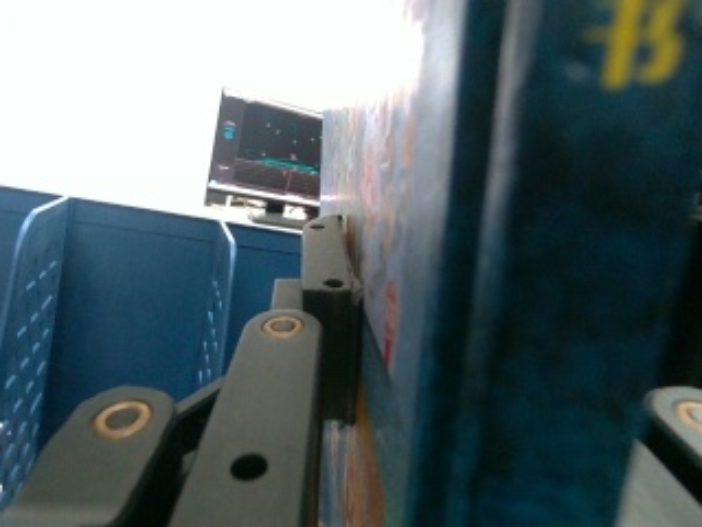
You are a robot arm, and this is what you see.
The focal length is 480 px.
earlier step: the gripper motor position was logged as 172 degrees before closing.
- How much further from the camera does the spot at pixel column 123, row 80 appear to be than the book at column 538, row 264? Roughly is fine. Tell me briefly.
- Around 125 cm deeper.
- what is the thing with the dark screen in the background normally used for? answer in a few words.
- displaying computer output
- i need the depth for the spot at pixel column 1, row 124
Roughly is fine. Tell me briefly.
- About 115 cm from the camera.
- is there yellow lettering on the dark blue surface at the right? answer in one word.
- yes
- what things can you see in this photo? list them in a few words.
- gripper fingers, book, monitor, blue panels
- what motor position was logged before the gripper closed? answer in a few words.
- 172 degrees
